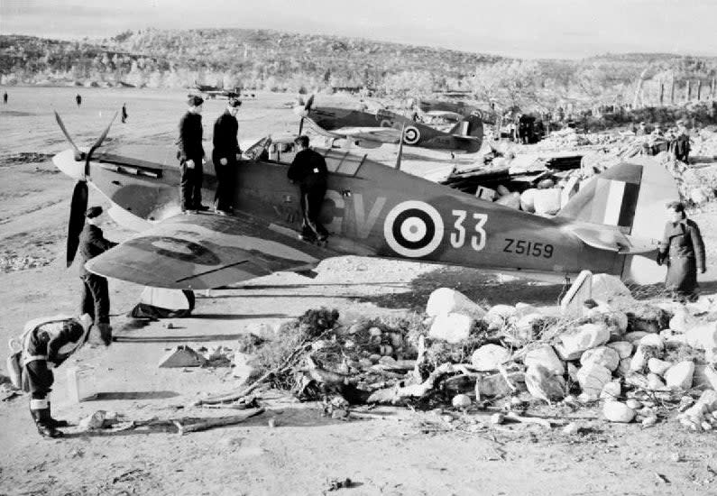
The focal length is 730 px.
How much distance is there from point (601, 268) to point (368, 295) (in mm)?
3030

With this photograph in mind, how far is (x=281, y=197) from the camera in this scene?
9.41m

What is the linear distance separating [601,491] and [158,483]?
295 cm

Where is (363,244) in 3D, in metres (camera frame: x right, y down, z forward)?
(0.06, -0.04, 9.25)

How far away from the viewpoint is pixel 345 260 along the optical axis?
11.5 m

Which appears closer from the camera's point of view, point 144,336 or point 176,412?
point 176,412

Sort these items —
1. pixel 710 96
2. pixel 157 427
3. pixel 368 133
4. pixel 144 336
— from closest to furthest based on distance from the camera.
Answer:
pixel 157 427 < pixel 144 336 < pixel 368 133 < pixel 710 96

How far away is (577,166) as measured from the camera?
17.5 metres

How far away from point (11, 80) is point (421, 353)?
62643mm

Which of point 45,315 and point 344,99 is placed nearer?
point 45,315

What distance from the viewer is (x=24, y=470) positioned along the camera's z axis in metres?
5.15

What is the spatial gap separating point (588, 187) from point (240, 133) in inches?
981

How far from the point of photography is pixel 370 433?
5.70 m

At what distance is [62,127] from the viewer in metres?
10.3

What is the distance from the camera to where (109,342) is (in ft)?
25.8

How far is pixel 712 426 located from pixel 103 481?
14.7 feet

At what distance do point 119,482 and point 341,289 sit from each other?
5520 millimetres

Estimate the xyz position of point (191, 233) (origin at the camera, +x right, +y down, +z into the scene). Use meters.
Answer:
(-1.94, -0.17, 8.45)

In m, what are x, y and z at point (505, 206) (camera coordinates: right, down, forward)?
(1.88, -0.52, 9.30)

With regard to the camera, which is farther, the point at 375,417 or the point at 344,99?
the point at 344,99

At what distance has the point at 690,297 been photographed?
8.76 m

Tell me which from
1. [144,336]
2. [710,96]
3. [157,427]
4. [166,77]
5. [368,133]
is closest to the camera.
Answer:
[157,427]

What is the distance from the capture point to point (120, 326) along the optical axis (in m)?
8.45
